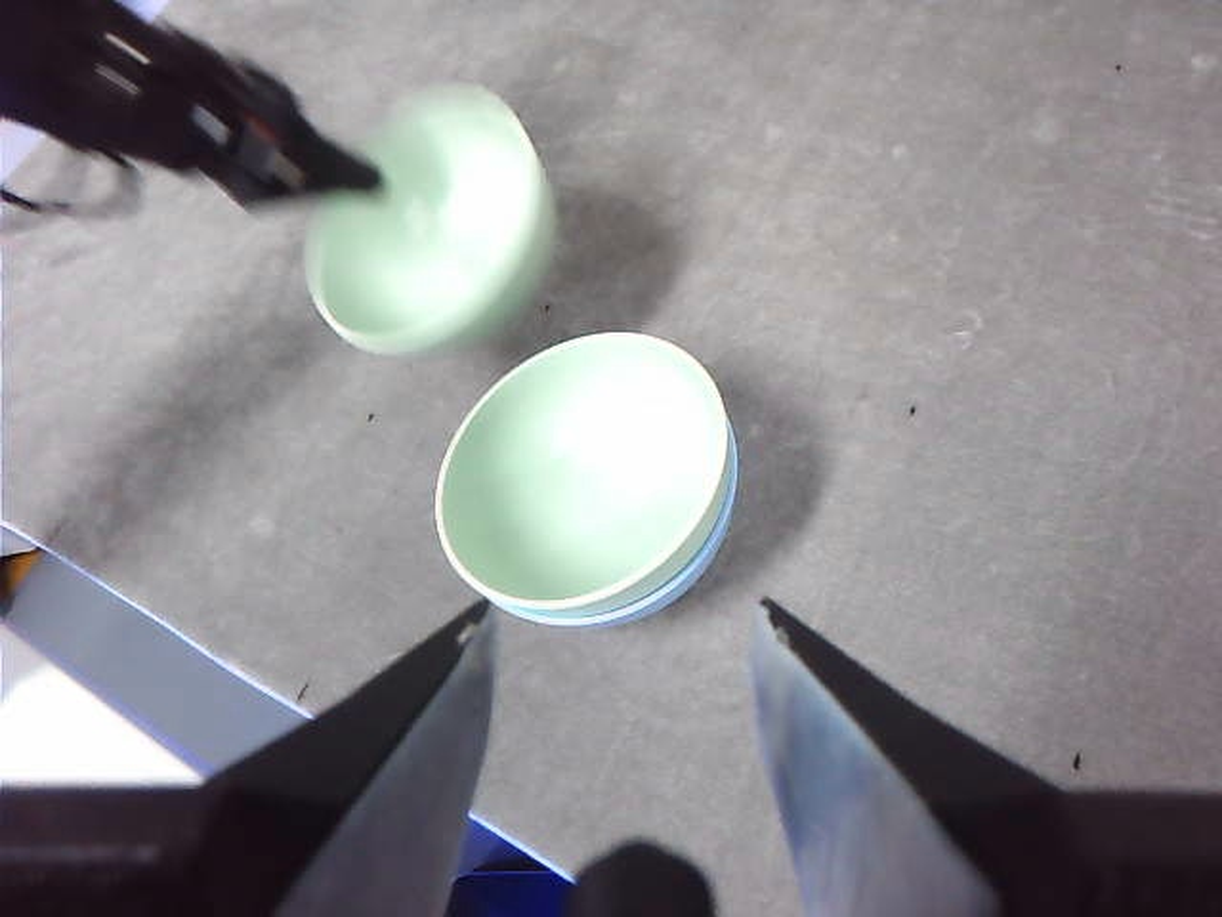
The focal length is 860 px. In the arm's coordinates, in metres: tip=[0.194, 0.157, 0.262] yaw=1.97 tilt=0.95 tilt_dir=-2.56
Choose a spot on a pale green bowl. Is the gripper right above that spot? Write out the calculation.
Pale green bowl: at (417, 266)
Going straight down, the gripper lands at: (772, 854)
Gap right in the picture ≈ -0.171 m
Gap up in the picture ≈ 0.300 m
Picture right, in the arm's axes = (cos(yaw), sin(yaw)) = (cos(1.97), sin(1.97)) = (-0.389, 0.921)
Picture up, in the arm's axes = (-sin(yaw), cos(yaw)) = (-0.921, -0.389)
Move = gap right · picture right + gap up · picture up = -0.171 · (-0.389, 0.921) + 0.300 · (-0.921, -0.389) = (-0.210, -0.274) m
Goal = tip + move = (0.194, 0.157) + (-0.210, -0.274) = (-0.016, -0.117) m
Length of the move = √((-0.210)² + (-0.274)²) = 0.345 m
Lined up (within 0.02 m)? 0.345 ≥ 0.02, so no
